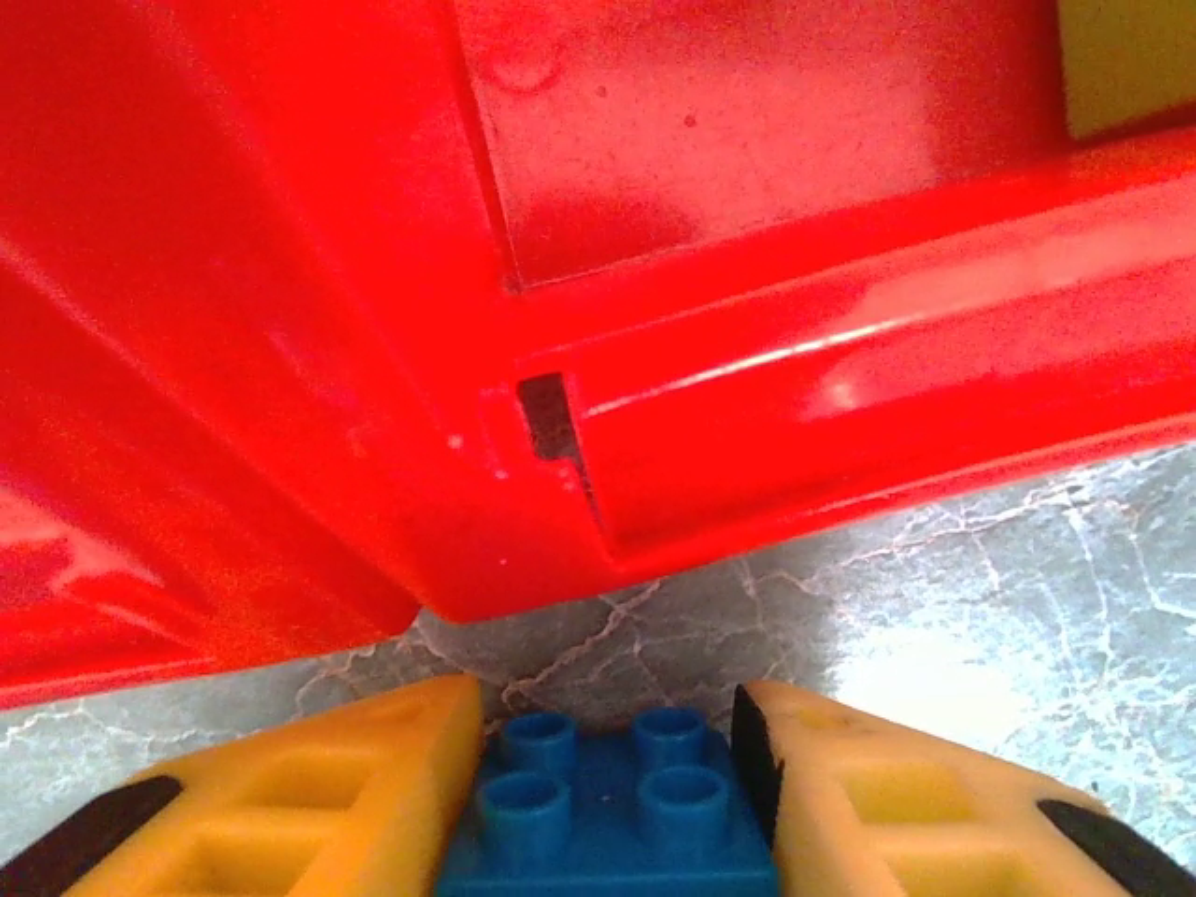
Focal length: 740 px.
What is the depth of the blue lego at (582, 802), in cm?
7.9
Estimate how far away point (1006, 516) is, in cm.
9.2
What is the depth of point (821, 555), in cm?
9.3
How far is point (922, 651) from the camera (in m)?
0.096
